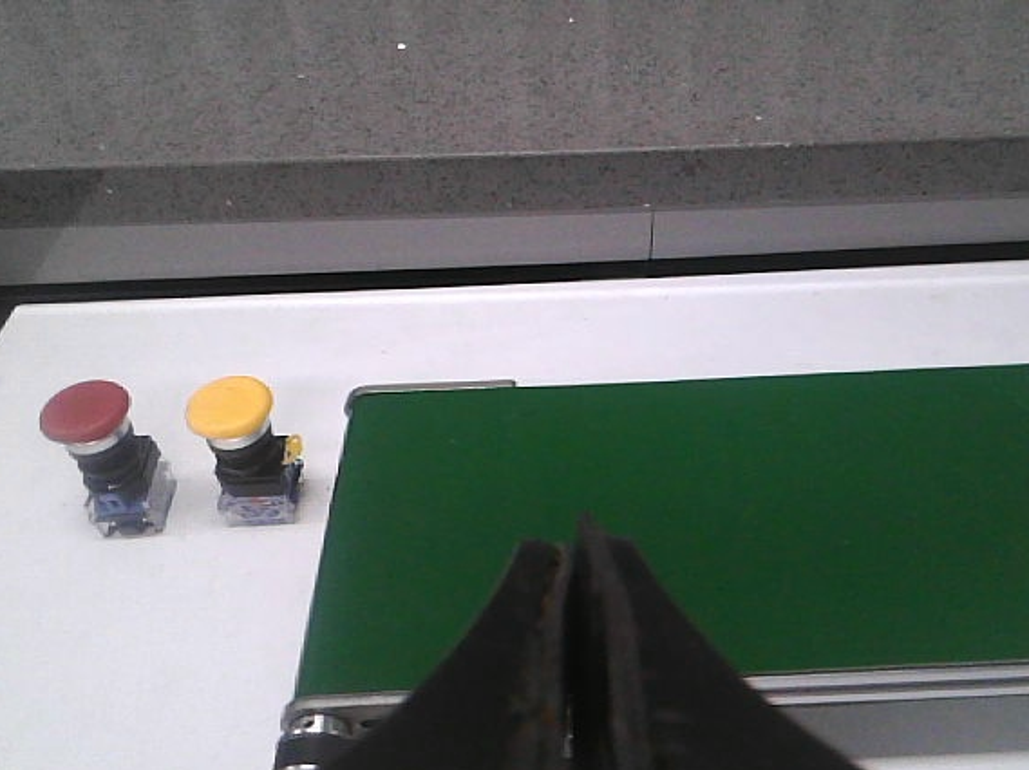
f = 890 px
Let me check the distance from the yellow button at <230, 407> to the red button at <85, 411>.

6.3 cm

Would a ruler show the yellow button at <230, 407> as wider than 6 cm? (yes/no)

no

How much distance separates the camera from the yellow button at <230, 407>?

40.3 cm

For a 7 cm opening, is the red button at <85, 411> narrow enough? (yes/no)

yes

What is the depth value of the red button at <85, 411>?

40.1 cm

